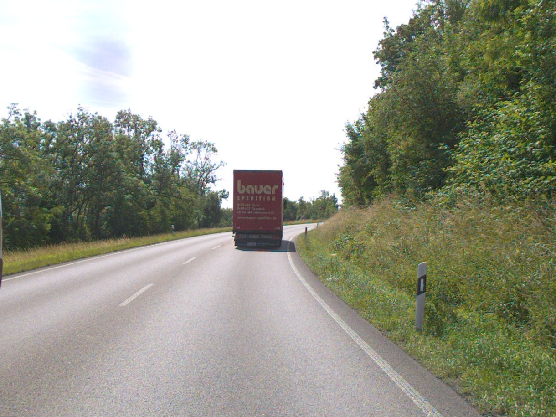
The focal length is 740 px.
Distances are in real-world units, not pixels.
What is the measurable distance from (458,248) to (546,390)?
985 cm

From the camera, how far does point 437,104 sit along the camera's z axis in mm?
28375

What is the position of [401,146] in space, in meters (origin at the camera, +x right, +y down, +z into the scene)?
(5.24, -2.51, 31.66)

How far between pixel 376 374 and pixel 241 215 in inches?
1191

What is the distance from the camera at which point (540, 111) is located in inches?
679

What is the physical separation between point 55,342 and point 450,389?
4961 mm

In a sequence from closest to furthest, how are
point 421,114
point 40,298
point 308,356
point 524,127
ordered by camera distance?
point 308,356 < point 40,298 < point 524,127 < point 421,114

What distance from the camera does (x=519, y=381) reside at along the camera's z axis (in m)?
7.22

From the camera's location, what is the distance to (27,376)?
7.09 m

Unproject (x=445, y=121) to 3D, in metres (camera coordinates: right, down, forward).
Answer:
(6.58, -3.24, 29.39)

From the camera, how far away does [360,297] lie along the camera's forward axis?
1431 centimetres

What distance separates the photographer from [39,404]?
239 inches

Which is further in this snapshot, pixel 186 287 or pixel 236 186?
pixel 236 186

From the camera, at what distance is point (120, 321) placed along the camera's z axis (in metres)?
11.0

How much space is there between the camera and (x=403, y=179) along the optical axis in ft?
106

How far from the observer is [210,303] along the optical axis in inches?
531

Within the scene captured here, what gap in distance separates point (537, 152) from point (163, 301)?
8922 mm

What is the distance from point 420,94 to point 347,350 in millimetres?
21387

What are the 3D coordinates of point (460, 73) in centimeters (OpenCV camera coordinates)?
(743, -528, 3060)

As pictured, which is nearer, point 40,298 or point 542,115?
point 40,298

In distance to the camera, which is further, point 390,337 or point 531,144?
point 531,144

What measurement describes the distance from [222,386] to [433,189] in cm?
1650

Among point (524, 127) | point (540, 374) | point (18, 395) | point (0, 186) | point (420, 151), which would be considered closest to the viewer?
point (18, 395)
